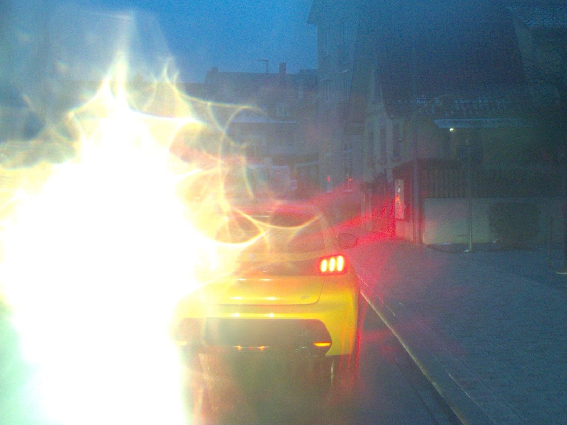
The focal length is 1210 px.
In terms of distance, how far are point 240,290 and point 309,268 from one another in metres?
0.54

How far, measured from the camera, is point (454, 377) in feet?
31.6

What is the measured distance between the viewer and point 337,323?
8799mm

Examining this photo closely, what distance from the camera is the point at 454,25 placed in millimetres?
44741

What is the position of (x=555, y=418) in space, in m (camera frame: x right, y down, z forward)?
(1.75, 1.32, 7.83)

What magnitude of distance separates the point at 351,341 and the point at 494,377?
1335 mm

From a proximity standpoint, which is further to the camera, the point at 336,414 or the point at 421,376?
the point at 421,376

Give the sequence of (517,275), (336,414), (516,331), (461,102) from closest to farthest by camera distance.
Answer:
(336,414)
(516,331)
(517,275)
(461,102)

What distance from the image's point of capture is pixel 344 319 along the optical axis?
8848 millimetres

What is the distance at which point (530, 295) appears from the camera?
1601 centimetres

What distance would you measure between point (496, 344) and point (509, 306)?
10.4ft

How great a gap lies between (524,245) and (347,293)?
18.2 m

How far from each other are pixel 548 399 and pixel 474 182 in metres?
22.7

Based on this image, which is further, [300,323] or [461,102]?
[461,102]

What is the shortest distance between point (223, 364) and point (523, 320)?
5317 mm

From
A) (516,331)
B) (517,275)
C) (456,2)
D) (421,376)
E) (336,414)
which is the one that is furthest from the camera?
(456,2)

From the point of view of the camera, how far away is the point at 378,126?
4850cm

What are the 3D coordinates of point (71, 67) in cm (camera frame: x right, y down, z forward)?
(-649, -442, 3708)

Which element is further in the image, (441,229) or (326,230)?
(441,229)

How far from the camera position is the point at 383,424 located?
7960 millimetres

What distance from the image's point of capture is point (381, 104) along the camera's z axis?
47829 mm

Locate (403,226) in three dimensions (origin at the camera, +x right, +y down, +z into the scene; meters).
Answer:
(3.53, 0.39, 35.68)

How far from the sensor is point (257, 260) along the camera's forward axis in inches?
349
